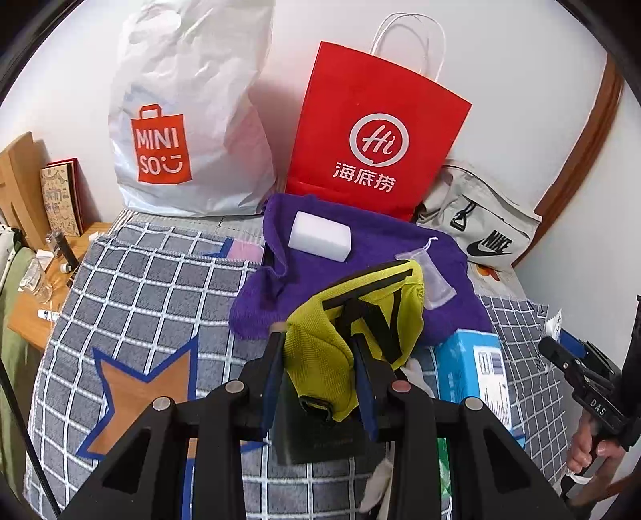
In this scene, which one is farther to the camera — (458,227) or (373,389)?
(458,227)

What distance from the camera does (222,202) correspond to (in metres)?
0.308

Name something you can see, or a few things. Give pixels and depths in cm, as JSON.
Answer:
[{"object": "checked blanket", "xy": [152, 288], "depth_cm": 24.8}, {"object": "yellow pouch", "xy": [357, 316], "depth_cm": 12.0}]

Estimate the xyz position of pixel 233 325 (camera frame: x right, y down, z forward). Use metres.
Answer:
(-0.084, 0.048, 0.236)

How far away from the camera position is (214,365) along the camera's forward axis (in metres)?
0.217

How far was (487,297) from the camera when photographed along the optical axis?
1.336 feet

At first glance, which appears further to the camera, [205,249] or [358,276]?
[205,249]

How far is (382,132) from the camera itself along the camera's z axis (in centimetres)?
28.9

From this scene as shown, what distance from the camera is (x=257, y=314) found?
0.231 meters

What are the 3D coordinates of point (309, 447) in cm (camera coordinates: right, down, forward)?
(-0.5, 12.2, 14.7)

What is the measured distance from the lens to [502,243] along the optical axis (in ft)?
1.351

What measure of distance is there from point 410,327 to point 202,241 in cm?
27.8

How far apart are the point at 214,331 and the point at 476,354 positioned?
11.87 inches

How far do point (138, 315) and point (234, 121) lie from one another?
0.789 ft

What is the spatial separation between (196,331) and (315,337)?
184 millimetres

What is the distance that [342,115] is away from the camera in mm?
275

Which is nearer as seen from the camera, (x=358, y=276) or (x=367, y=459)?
(x=358, y=276)

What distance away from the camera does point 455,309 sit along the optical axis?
13.54 inches
